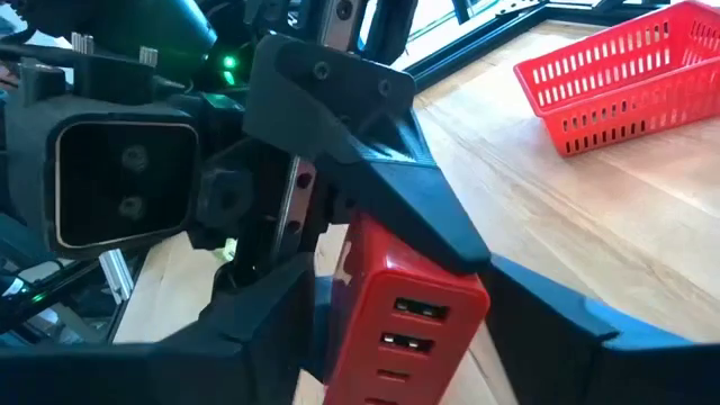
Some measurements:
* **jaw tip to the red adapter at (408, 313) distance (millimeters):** 31
